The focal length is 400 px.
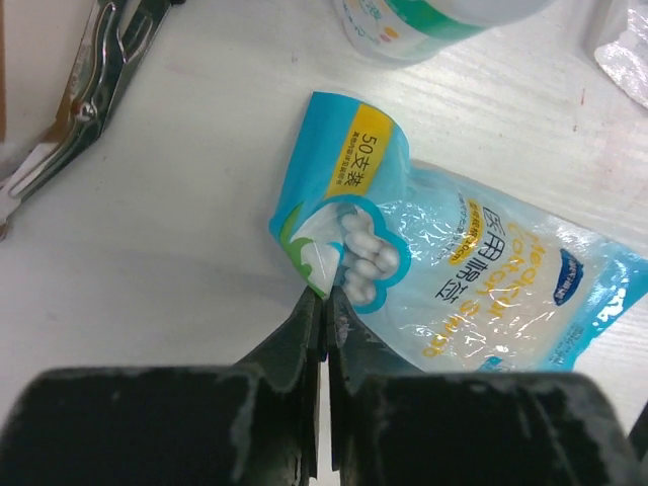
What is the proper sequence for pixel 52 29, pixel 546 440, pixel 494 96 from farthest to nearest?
pixel 494 96
pixel 52 29
pixel 546 440

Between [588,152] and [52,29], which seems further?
[588,152]

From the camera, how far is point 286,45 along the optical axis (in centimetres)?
13.2

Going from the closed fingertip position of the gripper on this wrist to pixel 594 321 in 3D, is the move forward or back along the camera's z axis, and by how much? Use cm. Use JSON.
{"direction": "forward", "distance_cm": 1.9}

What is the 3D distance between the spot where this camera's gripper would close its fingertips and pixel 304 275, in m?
0.017

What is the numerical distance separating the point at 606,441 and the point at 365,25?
0.377 feet

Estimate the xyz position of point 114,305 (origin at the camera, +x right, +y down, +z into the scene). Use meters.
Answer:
(-0.081, 0.024, 0.148)

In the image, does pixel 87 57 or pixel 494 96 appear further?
pixel 494 96

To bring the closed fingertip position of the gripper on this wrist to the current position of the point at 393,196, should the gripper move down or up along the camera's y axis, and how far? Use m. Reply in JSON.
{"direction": "up", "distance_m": 0.034}

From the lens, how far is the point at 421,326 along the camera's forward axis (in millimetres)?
150

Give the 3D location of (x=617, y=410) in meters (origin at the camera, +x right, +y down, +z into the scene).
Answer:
(0.149, 0.088, 0.203)

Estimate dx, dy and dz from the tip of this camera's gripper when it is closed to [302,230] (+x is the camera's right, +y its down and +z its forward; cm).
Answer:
(-0.7, -2.3, -1.6)

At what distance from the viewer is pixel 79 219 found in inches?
5.41

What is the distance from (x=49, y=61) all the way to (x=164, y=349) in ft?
0.353

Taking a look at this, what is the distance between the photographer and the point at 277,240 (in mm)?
138

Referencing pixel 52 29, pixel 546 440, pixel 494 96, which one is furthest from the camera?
pixel 494 96

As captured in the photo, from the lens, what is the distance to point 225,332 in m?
0.158

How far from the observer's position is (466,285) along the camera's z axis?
0.144 meters

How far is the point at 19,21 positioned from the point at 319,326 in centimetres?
12.9

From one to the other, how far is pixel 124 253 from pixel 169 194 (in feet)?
0.091

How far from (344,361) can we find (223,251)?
0.084m

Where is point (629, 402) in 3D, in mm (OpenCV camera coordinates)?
(155, 83, 203)

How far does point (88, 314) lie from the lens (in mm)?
147

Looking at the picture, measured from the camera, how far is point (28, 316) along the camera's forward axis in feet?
0.472

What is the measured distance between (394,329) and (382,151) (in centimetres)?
6.6

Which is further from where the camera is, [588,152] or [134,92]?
[588,152]

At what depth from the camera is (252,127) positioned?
0.452ft
